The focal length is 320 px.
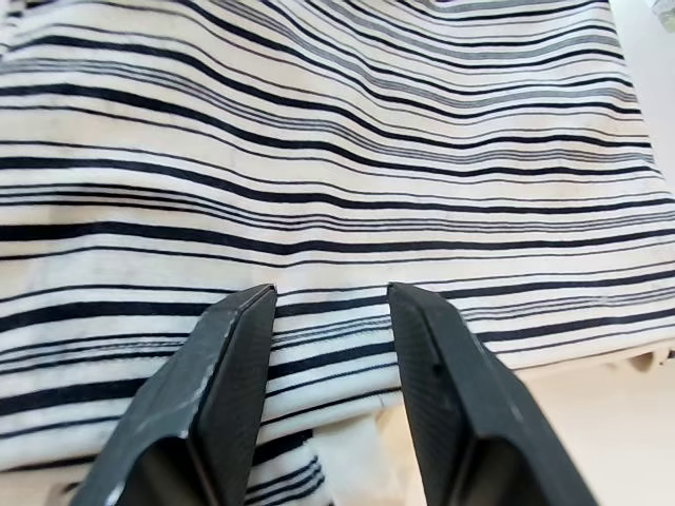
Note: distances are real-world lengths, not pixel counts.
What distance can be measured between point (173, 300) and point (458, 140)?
143 mm

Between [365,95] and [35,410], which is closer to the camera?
[35,410]

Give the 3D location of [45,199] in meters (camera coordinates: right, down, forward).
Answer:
(-0.074, -0.019, 0.082)

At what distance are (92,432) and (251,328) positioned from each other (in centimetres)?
4.2

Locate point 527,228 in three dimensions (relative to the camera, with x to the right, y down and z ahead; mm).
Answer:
(88, -20, 147)

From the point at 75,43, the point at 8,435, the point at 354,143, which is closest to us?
the point at 8,435

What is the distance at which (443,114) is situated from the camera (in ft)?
0.52

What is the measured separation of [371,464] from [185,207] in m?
0.09

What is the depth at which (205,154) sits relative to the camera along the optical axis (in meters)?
0.10

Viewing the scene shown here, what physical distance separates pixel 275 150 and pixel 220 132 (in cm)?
1.9

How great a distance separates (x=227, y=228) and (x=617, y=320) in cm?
16.1

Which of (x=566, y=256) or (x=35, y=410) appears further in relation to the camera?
(x=566, y=256)

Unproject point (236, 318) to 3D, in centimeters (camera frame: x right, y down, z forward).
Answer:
(-2.2, 1.0, 7.1)

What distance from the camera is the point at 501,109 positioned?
0.17m

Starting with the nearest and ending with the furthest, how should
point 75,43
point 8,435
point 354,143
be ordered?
point 8,435
point 75,43
point 354,143

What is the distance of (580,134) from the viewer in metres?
0.17

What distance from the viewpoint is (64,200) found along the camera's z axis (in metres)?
0.08

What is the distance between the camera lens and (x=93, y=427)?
0.07 metres

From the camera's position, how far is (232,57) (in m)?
0.12

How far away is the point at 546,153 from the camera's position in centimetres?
16.2

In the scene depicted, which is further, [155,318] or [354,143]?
[354,143]

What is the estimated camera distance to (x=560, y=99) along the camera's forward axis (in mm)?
175

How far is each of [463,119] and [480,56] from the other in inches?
1.94
